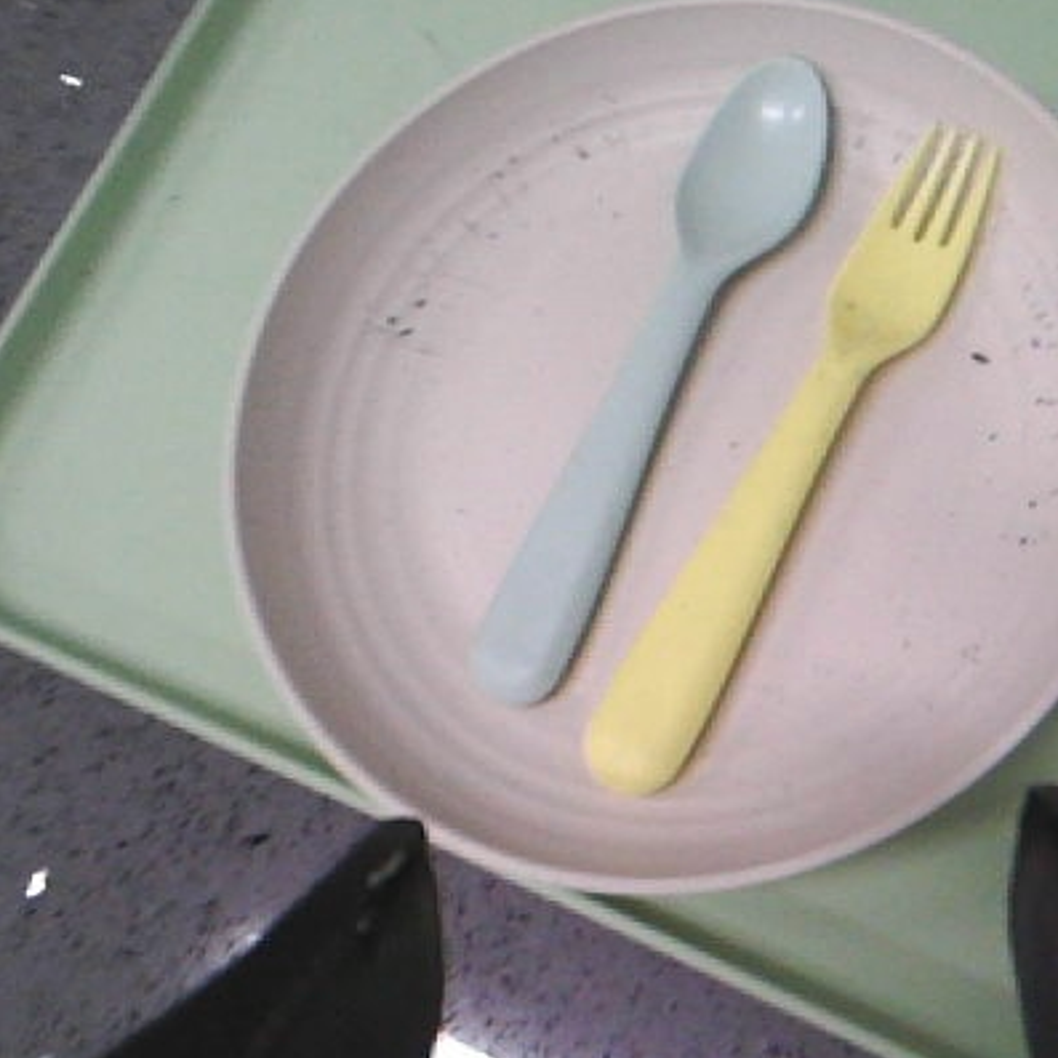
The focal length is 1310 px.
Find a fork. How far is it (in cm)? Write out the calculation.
Position in the image: (899, 278)
Opposite edges: (616, 787), (977, 137)
Span in pixels = √((977 − 616)² + (787 − 137)²) = 744 px
True span ≈ 16.5 cm
Depth = focal length × true span ÷ span in pixels = 1310 × 16.5 ÷ 744 = 29.1 cm
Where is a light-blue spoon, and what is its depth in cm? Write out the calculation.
Position in the image: (758, 161)
Opposite edges: (493, 695), (808, 66)
Span in pixels = √((808 − 493)² + (695 − 66)²) = 703 px
True span ≈ 16.2 cm
Depth = focal length × true span ÷ span in pixels = 1310 × 16.2 ÷ 703 = 30.2 cm
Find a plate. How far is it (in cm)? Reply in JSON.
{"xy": [462, 299], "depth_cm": 32.3}
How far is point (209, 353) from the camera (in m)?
0.329
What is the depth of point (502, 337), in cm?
31.8
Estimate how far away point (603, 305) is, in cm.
31.6
